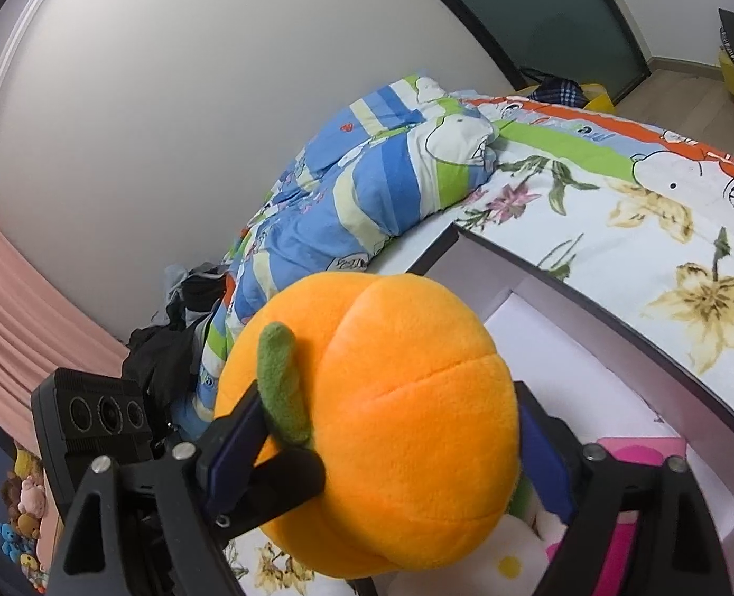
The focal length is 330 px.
A straight line from the spot at pixel (293, 36) to the curved stem at (282, 381) would be 1214 mm long.
The spot at pixel (520, 303) is at a depth of 301 mm.
The picture puts the curved stem at (282, 381) at a depth of 100 mm.
The nearer to the camera, of the spot at pixel (207, 388) and the spot at pixel (559, 206), is the spot at pixel (559, 206).
Checking the spot at pixel (565, 110) against the spot at pixel (273, 132), the farther from the camera turns out to be the spot at pixel (273, 132).
Between the spot at pixel (600, 267) and the spot at pixel (293, 36), the nearer to the camera turns out to be the spot at pixel (600, 267).
A string stretched from the spot at pixel (565, 110) to the spot at pixel (273, 132) would measure 951 mm.
